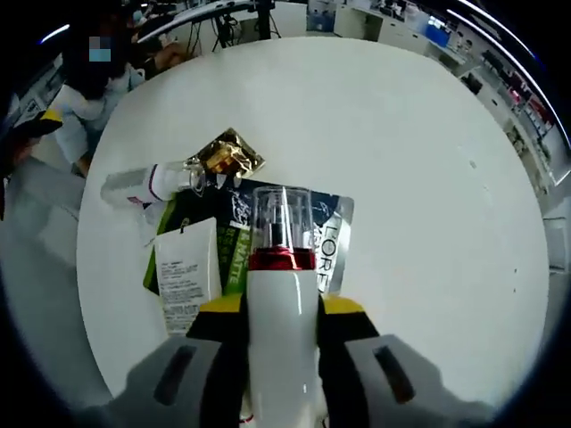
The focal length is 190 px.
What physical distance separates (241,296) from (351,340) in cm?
6.4

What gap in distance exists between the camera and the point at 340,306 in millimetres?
88

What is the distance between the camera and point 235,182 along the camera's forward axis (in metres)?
0.155

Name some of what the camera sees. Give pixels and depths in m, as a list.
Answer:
- white pump bottle [282, 312]: 0.081 m

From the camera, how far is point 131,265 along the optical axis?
0.434 ft

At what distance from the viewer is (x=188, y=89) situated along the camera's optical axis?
234 mm

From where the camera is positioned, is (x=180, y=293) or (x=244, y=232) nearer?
(x=180, y=293)

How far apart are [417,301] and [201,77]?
437mm

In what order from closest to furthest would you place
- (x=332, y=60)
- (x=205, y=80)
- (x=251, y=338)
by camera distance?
(x=251, y=338) → (x=205, y=80) → (x=332, y=60)

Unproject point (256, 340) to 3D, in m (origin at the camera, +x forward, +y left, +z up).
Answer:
(0.079, 0.014, -0.065)

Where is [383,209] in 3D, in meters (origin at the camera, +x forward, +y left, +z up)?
(0.148, -0.087, 0.003)

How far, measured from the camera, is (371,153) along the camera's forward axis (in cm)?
17.1

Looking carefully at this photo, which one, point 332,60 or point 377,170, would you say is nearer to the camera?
point 377,170

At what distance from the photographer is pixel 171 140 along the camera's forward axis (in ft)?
0.613

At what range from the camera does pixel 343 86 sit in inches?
8.64

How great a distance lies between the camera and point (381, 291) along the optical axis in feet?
0.404

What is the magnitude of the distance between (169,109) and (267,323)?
30.4cm

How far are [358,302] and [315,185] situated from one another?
10.2 cm
